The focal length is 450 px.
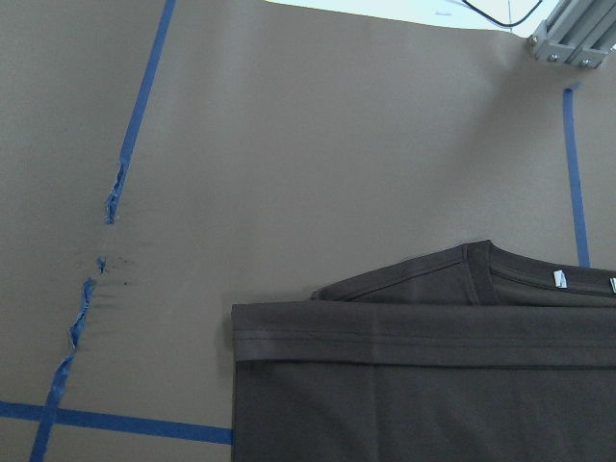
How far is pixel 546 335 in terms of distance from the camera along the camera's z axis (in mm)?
353

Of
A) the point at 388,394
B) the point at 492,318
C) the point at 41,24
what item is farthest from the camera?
the point at 41,24

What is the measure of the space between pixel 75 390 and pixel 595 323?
40.0 cm

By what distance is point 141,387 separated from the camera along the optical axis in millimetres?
320

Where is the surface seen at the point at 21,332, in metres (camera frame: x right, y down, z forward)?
(-0.210, 0.073, 0.327)

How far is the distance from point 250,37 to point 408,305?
296 mm

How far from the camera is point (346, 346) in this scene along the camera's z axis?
33.9 centimetres

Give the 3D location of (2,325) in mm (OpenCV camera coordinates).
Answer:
(-225, 68, 328)

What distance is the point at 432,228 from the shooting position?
38.0 cm

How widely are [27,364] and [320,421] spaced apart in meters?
0.214

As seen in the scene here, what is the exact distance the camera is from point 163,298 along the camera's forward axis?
0.343m

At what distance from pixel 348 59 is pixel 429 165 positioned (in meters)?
0.134

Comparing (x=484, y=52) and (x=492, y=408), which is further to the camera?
(x=484, y=52)

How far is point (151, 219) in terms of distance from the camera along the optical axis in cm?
36.5

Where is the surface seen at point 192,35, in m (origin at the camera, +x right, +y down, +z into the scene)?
(-0.112, -0.192, 0.433)

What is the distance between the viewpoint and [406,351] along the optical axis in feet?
1.118

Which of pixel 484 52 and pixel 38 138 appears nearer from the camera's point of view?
pixel 38 138

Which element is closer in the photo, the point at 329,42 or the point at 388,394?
the point at 388,394

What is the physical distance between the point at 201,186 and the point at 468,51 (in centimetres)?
29.8

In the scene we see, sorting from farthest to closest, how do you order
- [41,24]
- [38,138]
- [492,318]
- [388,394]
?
1. [41,24]
2. [38,138]
3. [492,318]
4. [388,394]

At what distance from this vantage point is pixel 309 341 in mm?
336

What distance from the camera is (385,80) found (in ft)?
1.414

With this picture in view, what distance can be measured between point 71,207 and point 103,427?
17.3 cm
